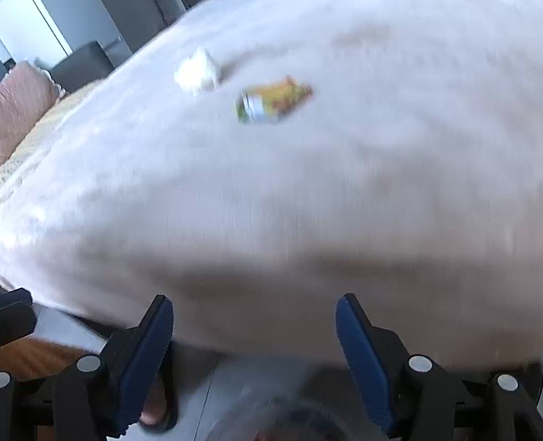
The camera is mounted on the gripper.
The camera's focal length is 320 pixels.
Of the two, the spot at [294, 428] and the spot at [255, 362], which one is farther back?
The spot at [255, 362].

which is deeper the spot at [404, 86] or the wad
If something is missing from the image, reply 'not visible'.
The wad.

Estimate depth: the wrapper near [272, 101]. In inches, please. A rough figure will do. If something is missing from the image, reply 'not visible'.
About 11 inches.

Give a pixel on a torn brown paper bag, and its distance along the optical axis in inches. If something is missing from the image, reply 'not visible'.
not visible

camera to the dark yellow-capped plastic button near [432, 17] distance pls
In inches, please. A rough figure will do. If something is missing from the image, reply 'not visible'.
not visible

